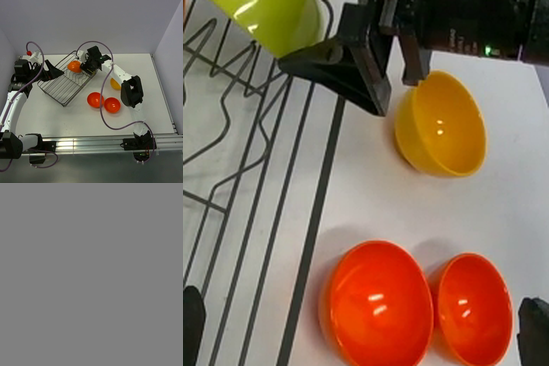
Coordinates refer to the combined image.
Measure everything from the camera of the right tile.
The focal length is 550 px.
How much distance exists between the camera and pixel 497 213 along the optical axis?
2.221 feet

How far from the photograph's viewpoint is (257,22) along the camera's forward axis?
0.36 m

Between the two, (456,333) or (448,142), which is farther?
(448,142)

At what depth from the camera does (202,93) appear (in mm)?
451

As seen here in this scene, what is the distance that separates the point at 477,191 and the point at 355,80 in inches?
13.94

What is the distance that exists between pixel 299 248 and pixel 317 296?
4.4 centimetres

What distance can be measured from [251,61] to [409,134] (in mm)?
162

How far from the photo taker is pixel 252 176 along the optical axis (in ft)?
1.51

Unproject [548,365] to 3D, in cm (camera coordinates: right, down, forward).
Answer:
(4.1, 4.1, 11.9)

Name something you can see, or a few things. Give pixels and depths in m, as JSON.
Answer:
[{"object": "yellow bowl", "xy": [439, 124], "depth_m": 0.614}]

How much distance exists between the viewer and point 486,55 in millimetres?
312

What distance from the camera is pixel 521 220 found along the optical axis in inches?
27.90

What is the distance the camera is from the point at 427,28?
0.31 meters

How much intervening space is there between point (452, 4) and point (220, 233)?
0.791 ft

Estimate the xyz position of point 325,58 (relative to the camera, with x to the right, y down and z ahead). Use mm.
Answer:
(-23, -72, 330)

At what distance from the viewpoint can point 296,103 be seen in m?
0.51

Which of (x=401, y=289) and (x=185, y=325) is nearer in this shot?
(x=185, y=325)

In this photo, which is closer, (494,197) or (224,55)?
(224,55)
